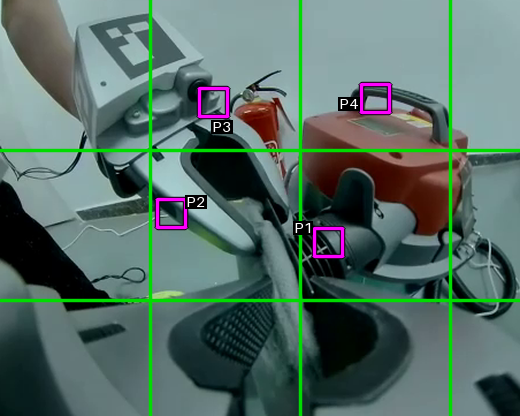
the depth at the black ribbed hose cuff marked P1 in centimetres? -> ~12.1 centimetres
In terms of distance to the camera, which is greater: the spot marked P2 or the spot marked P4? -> The spot marked P4
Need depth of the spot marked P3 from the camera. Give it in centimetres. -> ~13.2 centimetres
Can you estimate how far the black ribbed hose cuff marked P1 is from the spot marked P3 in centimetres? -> ~14.7 centimetres
